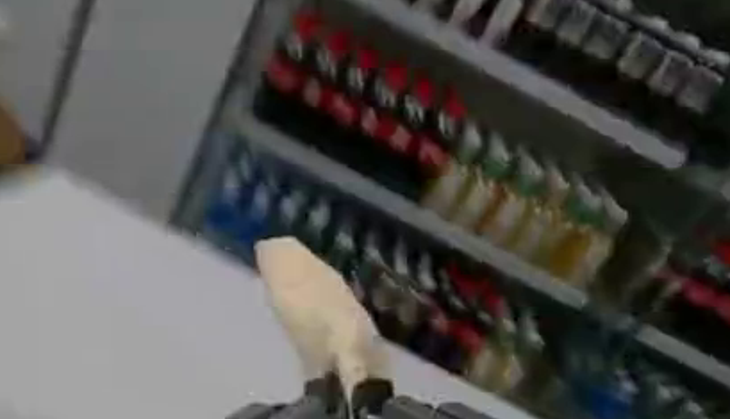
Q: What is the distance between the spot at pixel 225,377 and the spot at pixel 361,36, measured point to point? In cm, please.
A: 121.9 centimetres
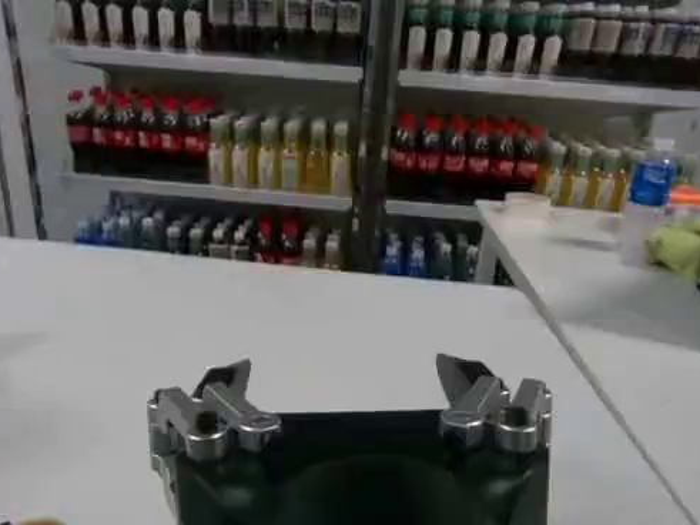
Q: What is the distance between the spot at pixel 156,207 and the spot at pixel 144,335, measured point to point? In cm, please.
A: 124.9 centimetres
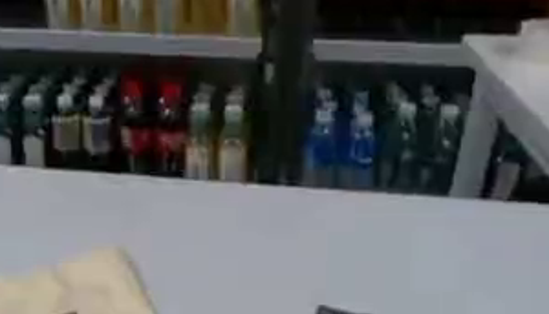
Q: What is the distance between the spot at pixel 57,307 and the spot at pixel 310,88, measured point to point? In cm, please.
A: 87.3 centimetres
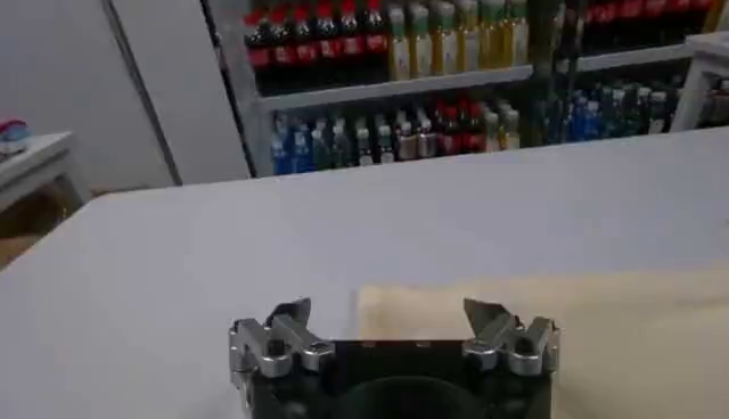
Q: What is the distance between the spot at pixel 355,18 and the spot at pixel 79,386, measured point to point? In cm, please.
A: 110.8 centimetres
